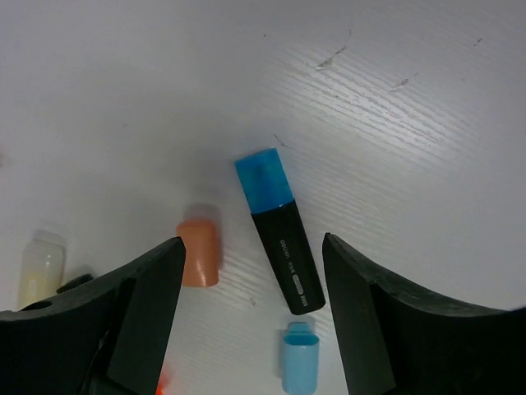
What forward advance puts the fingertips level with the orange cap seen at x=199, y=253 (centimeters)?
-> 1.8 centimetres
Tell me the gap between the fingertips and the light blue cap seen at x=297, y=358.
Options: 2.4 centimetres | 5.0 centimetres | 10.4 centimetres
-> 10.4 centimetres
Does reaching the orange cap seen at x=199, y=253 mean moving the hand left or right?
Options: right | left
-> left
